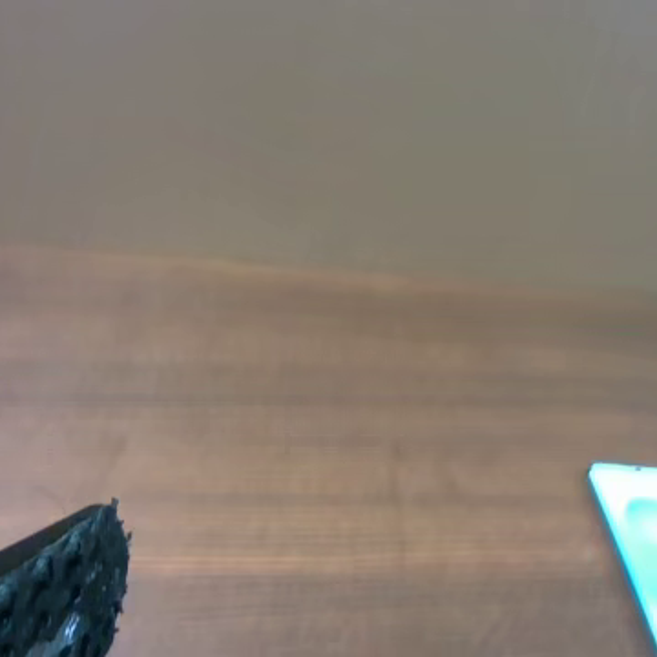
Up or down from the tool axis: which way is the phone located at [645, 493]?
down
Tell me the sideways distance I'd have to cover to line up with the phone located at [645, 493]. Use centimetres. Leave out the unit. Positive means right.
15.0
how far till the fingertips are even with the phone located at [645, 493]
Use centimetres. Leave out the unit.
22.5
